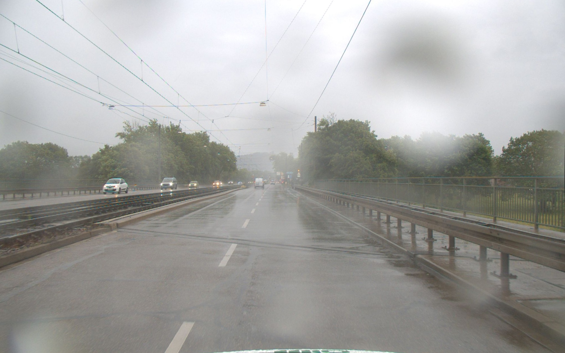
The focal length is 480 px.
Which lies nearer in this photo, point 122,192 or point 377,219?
point 377,219

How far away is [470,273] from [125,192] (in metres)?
48.2

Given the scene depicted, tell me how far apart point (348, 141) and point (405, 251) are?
6370cm

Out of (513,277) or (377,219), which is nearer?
(513,277)

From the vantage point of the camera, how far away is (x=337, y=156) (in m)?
69.9

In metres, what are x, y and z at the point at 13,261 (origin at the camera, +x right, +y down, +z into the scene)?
(-4.58, 1.40, 7.95)

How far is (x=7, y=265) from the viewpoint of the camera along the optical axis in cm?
773

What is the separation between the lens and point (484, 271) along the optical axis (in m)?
7.29

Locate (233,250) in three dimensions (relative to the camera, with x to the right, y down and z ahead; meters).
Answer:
(-1.13, 1.54, 9.97)

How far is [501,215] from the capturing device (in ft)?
48.1

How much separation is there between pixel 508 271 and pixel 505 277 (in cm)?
13

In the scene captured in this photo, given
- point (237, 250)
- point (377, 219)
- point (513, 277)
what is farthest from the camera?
point (377, 219)

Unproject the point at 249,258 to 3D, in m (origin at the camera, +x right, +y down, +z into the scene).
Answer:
(-0.74, 1.57, 9.24)

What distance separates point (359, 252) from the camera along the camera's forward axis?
9.93 meters

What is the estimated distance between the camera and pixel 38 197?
3841 cm

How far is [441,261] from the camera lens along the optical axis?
323 inches

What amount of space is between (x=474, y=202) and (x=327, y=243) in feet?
25.6

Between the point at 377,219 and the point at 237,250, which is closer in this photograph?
the point at 237,250

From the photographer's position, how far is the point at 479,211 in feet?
53.1

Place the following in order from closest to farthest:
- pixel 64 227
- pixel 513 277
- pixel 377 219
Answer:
pixel 513 277
pixel 64 227
pixel 377 219

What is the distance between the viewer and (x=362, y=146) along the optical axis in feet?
235

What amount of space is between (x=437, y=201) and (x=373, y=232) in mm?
8318

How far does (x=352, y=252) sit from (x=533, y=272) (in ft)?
12.1
